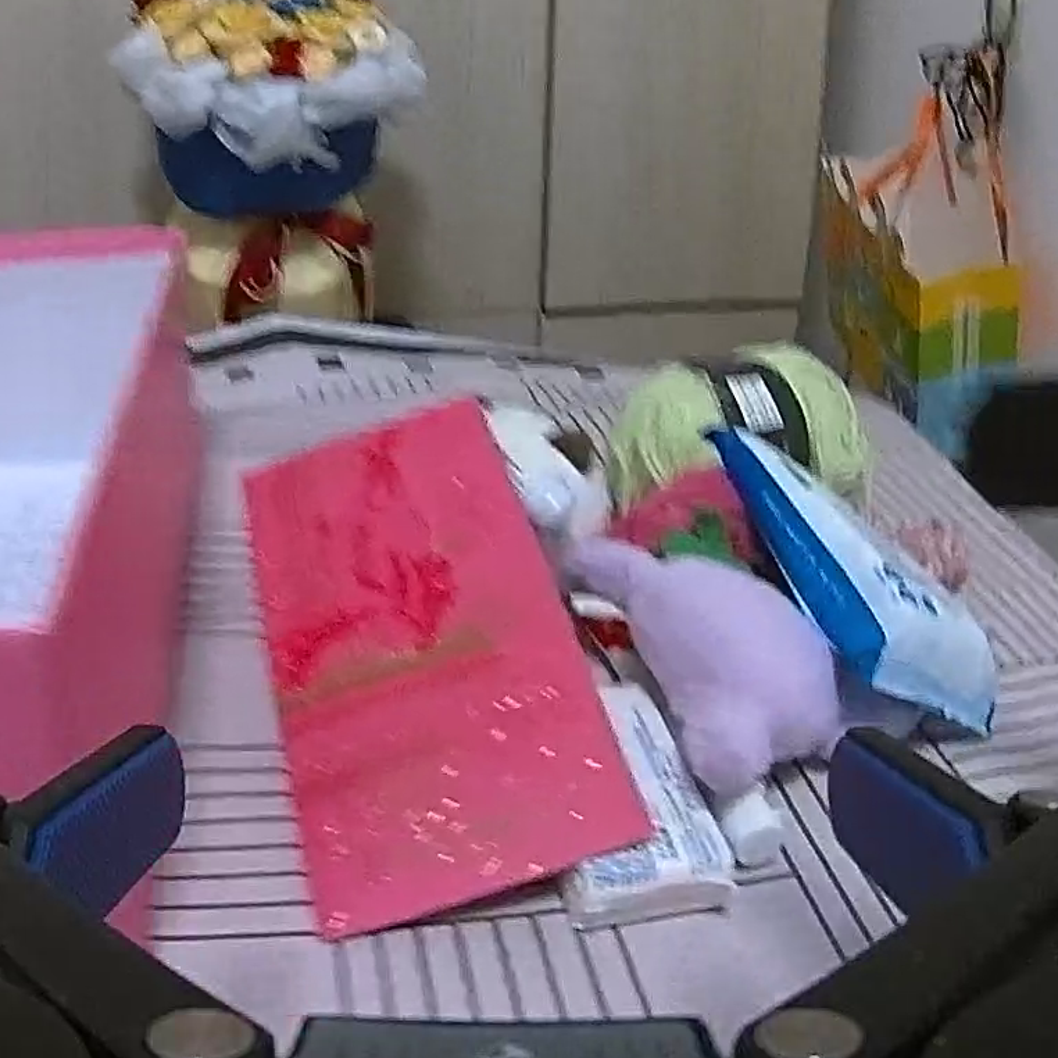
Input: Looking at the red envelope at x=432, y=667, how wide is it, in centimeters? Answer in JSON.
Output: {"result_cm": 8.9}
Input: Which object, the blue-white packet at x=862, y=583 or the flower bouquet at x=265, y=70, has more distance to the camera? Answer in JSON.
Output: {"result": "flower bouquet"}
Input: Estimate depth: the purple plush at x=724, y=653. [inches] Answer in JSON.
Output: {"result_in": 11.4}
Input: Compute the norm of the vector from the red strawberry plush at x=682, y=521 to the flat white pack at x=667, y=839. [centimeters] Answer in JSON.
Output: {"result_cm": 13.0}
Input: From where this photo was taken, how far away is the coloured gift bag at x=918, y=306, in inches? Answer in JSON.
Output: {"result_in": 31.0}
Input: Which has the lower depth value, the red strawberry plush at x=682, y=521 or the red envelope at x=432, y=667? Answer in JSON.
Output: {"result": "red envelope"}
